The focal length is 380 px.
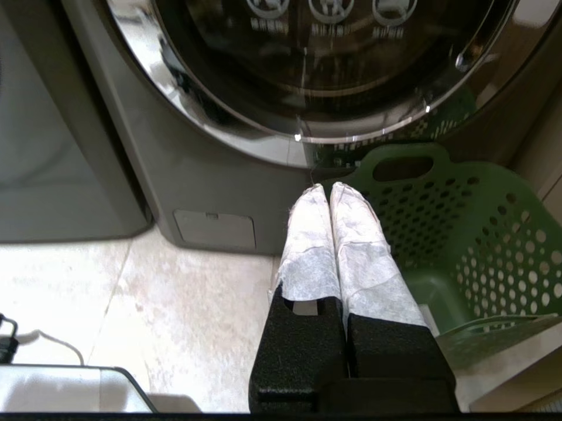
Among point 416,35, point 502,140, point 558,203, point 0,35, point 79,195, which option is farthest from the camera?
point 79,195

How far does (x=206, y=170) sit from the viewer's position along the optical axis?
66.4 cm

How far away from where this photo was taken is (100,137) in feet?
2.244

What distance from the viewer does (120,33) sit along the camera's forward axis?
48.7cm

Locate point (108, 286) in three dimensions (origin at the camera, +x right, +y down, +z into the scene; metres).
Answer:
(-0.366, 0.162, 0.825)

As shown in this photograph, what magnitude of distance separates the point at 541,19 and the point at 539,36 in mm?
23

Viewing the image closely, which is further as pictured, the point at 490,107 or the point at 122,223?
the point at 122,223

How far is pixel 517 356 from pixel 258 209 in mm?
578

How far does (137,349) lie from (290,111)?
0.532 m

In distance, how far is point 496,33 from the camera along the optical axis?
45.2 centimetres

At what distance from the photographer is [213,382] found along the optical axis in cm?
69.5

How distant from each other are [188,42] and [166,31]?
2.8 centimetres

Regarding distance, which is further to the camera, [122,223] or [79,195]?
[122,223]

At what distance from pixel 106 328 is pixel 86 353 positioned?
0.178ft

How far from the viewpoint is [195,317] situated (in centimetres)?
77.8

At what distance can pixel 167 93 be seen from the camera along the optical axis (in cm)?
54.4

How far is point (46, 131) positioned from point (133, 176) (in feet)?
0.591

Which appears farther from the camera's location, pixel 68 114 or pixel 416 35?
pixel 68 114

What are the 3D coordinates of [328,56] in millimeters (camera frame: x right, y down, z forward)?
(62, -199, 491)

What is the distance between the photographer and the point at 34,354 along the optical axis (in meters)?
0.735

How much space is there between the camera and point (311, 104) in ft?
1.803

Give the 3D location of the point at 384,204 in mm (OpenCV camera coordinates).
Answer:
(178, -11, 652)

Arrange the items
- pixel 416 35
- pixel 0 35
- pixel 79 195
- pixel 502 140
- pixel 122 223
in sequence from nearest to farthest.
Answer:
pixel 416 35 → pixel 0 35 → pixel 502 140 → pixel 79 195 → pixel 122 223
